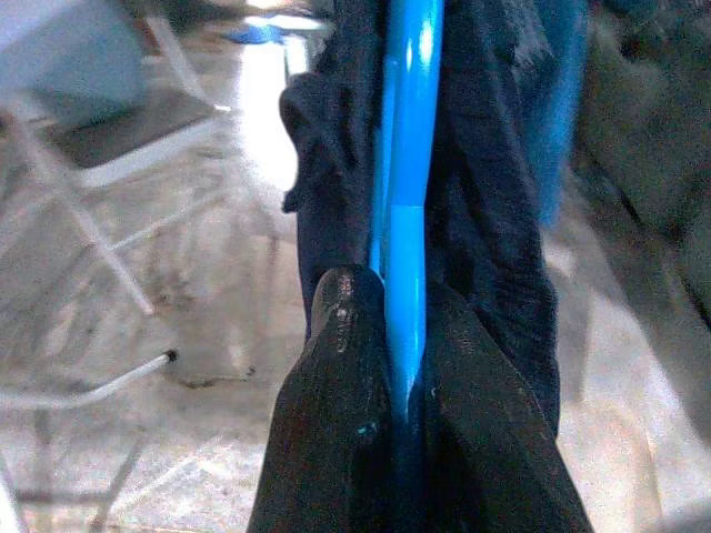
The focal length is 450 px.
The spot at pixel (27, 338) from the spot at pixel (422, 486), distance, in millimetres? Roughly 1302 millimetres.
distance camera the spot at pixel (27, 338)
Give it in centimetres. Close to 107.9 centimetres.
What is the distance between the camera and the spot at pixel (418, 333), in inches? Close to 2.7 inches.
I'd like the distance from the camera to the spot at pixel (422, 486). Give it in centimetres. Roughly 6.5 centimetres from the viewpoint.
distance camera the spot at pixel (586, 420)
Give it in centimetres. Maybe 88.3 centimetres.
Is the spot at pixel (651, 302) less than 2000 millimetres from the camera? Yes
